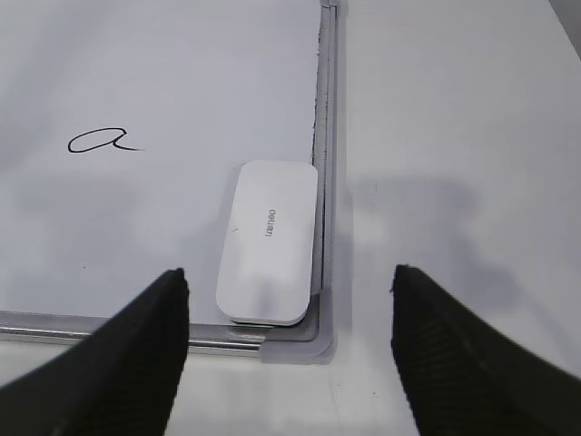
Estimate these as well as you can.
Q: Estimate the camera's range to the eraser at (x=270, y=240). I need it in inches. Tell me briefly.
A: The eraser at (x=270, y=240) lies at roughly 12.2in from the camera.
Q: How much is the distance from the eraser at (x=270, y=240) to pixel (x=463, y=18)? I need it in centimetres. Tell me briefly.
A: Straight-line distance, the eraser at (x=270, y=240) to pixel (x=463, y=18): 38.7cm.
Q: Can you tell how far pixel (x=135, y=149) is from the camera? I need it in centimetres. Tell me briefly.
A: The distance between the lens and pixel (x=135, y=149) is 40.9cm.
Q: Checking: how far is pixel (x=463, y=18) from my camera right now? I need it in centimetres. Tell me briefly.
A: Pixel (x=463, y=18) lies at roughly 52.4cm from the camera.
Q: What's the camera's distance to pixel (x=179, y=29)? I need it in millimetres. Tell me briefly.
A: From the viewpoint of this photo, pixel (x=179, y=29) is 519mm away.
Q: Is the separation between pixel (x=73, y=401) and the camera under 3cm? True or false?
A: False.
